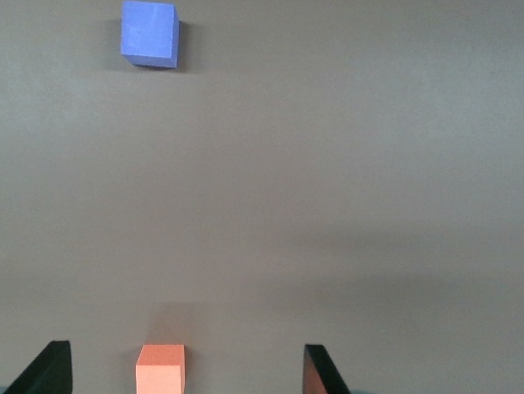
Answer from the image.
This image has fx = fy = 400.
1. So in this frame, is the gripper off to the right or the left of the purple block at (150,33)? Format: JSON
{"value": "right"}
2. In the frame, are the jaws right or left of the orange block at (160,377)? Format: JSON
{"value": "right"}
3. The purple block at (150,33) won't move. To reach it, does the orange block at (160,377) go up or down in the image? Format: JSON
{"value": "up"}
